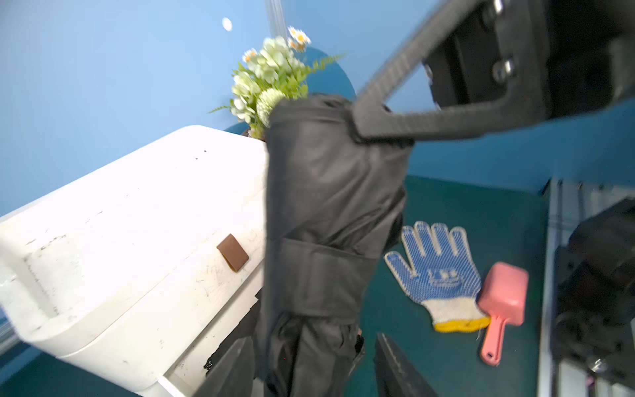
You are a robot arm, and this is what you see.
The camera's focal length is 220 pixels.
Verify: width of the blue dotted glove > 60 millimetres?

Yep

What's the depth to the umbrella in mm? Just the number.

95

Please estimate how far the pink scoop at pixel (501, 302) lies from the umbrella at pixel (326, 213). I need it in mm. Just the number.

343

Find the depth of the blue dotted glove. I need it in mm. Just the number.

376

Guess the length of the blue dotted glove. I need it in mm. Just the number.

201

